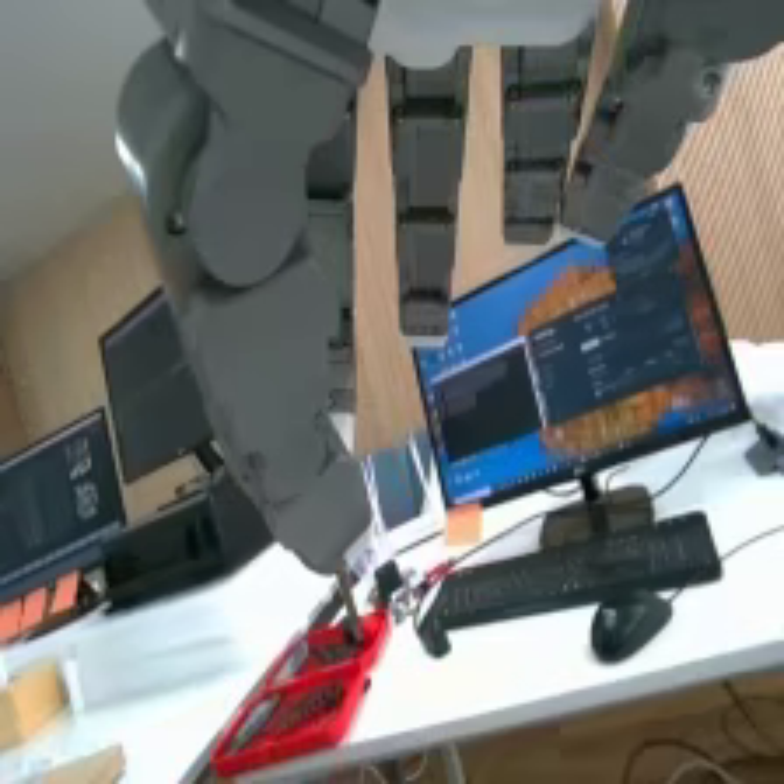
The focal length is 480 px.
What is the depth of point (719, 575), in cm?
60.5
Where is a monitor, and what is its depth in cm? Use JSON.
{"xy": [61, 498], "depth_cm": 134.5}
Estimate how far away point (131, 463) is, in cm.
130.1
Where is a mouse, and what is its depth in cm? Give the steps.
Pixel: (624, 624)
Edges: (591, 649), (658, 598)
Apparent size = √((658 - 591)² + (649 - 598)²) = 84 px
Actual size ≈ 9.6 cm
Distance from the camera = focal length × actual size / apparent size = 480 × 9.6 / 84 = 54.9 cm
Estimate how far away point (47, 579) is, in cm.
135.0
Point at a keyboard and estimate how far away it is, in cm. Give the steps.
Pixel: (677, 551)
Edges: (420, 621), (713, 539)
Apparent size = √((713 - 420)² + (621 - 539)²) = 304 px
Actual size ≈ 43.1 cm
Distance from the camera = focal length × actual size / apparent size = 480 × 43.1 / 304 = 68.1 cm
